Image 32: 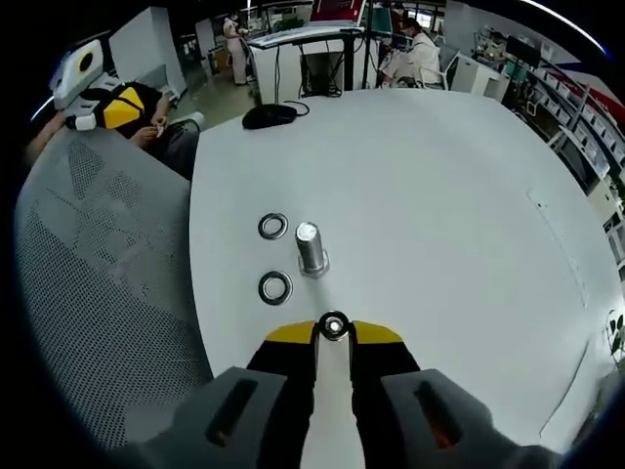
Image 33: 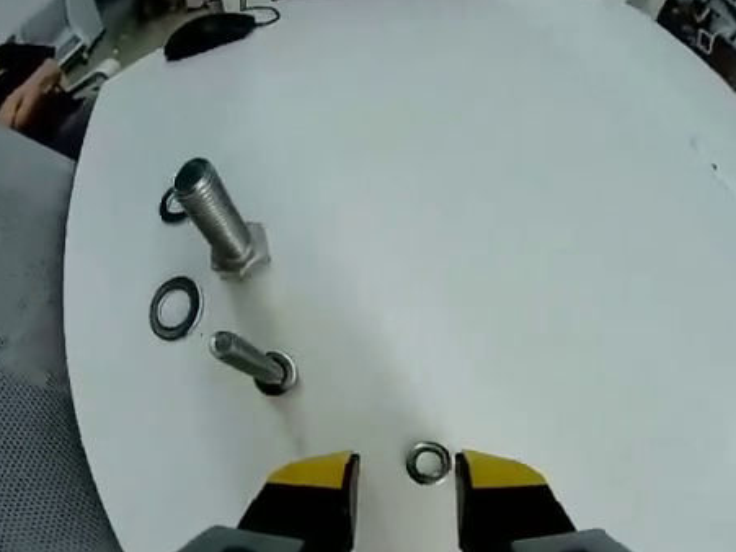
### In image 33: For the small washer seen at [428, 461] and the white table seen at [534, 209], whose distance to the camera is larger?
the white table

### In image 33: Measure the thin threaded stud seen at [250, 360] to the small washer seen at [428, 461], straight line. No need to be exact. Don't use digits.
nine centimetres

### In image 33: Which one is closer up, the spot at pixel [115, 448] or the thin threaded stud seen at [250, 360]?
the thin threaded stud seen at [250, 360]

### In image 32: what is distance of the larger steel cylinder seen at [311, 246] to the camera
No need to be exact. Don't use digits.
sixteen centimetres

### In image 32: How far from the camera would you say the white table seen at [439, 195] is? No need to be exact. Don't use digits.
twenty-six centimetres

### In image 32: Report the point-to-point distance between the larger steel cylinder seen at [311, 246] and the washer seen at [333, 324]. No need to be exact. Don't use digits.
six centimetres

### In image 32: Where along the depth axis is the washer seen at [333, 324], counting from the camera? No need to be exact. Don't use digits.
twelve centimetres

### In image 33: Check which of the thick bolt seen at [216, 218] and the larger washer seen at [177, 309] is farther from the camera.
the larger washer

